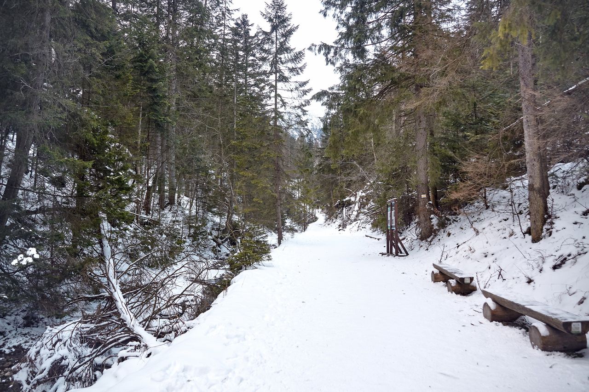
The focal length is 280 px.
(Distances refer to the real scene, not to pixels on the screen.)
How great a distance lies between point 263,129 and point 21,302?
42.8ft

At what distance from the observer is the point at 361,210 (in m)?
24.7

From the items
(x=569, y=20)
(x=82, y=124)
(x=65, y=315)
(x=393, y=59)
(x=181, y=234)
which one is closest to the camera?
(x=569, y=20)

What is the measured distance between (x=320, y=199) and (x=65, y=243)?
27934mm

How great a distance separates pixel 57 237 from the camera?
6.19m

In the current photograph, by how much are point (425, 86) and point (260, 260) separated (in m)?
8.65

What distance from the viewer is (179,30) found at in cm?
1455

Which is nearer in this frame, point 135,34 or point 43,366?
point 43,366

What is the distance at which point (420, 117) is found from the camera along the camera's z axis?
10398 mm

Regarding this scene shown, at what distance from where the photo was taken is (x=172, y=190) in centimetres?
1530

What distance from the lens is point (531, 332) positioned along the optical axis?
3.40 metres

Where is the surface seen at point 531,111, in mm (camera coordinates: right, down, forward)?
(5037, -1792, 5863)

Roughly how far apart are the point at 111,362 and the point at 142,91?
11.4 m

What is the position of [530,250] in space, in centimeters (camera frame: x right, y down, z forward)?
(497, 114, 579)

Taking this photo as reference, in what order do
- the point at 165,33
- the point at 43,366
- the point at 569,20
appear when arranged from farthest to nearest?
the point at 165,33, the point at 43,366, the point at 569,20

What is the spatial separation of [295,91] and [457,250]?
1295 centimetres

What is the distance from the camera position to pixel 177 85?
50.5 ft

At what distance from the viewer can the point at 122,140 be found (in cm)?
1060

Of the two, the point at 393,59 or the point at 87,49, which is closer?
the point at 87,49

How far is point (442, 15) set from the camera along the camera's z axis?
8.73m

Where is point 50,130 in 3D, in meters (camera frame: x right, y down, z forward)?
(-5.49, -1.48, 6.21)

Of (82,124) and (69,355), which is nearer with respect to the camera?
(69,355)

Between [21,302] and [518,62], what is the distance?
1212 centimetres
